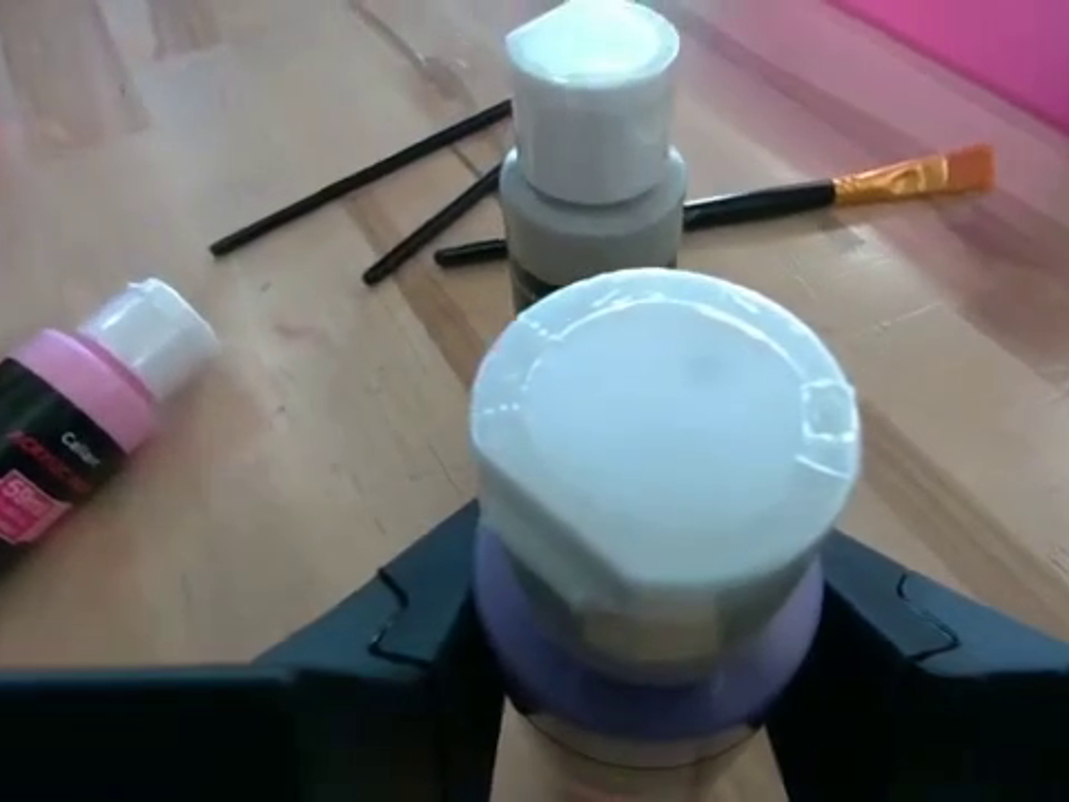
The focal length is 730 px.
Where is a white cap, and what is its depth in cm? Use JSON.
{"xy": [593, 54], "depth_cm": 10.7}
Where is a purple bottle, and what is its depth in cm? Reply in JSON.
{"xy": [667, 444], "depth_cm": 4.8}
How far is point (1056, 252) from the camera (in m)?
0.220
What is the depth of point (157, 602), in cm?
16.1
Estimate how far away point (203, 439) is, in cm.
18.7
